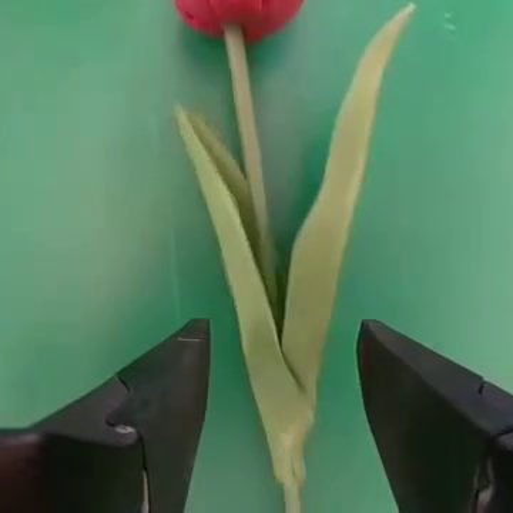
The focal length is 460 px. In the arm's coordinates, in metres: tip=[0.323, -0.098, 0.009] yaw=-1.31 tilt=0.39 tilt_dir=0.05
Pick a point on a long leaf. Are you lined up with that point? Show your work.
Long leaf: pixel (317, 258)
Spot straight below the gripper: (282, 338)
Offset right in the image: about 0.009 m
Offset up in the image: about 0.020 m
Image right, in the arm's axes = (cos(yaw), sin(yaw)) = (cos(-1.31), sin(-1.31)) = (0.258, -0.966)
Image up, in the arm's axes = (-sin(yaw), cos(yaw)) = (0.966, 0.258)
Move = offset right * image right + offset up * image up = 0.009 * (0.258, -0.966) + 0.020 * (0.966, 0.258) = (0.022, -0.004) m
New position = tip + move = (0.323, -0.098) + (0.022, -0.004) = (0.345, -0.102) m
Distance to move = sqrt(0.022^2 + (-0.004)^2) = 0.022 m
Lined up (within 0.02 m)? 0.022 >= 0.02, so no
